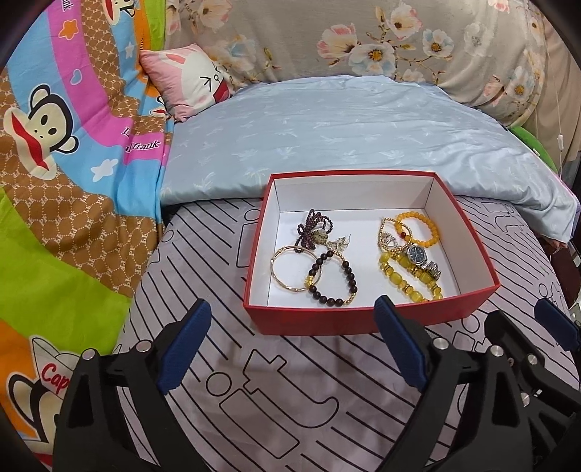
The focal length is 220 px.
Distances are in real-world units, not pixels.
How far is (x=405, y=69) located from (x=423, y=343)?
115.3 centimetres

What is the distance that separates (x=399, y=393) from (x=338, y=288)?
12.7 cm

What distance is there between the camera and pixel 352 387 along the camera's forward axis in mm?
157

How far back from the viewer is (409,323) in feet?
0.27

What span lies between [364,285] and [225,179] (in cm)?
25.5

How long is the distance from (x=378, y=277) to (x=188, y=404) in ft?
0.79

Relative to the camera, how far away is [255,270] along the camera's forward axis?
0.629 ft

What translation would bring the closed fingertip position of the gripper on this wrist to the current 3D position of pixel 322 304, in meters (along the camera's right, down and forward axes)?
(0.033, 0.035, 0.088)

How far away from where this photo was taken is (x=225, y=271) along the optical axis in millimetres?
260

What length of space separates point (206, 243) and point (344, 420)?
269 millimetres

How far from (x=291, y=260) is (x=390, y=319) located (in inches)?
6.86

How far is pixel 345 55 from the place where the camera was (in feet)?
2.37

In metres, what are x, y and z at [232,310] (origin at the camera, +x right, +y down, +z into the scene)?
(-0.062, 0.079, 0.224)

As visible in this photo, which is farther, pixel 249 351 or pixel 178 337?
pixel 249 351

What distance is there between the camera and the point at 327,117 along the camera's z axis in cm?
50.0

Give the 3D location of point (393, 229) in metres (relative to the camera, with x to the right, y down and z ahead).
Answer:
(0.137, -0.008, 0.276)

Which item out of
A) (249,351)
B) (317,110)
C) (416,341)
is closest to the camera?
(416,341)

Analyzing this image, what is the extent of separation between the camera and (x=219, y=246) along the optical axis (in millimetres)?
288

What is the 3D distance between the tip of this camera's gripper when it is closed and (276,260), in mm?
132

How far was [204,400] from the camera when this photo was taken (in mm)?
156

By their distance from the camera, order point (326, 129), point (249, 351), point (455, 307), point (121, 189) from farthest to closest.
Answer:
point (326, 129) > point (121, 189) > point (249, 351) > point (455, 307)

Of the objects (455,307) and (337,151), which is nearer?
(455,307)

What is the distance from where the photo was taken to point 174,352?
7.1 centimetres

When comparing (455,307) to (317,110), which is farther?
(317,110)

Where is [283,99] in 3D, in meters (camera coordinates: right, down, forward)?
(-0.023, -0.469, 0.665)

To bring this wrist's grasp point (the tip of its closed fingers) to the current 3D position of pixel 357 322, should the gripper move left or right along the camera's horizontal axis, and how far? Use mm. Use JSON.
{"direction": "right", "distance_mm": 54}

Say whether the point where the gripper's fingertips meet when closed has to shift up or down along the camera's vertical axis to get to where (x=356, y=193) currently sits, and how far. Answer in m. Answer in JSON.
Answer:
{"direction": "up", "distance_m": 0.092}
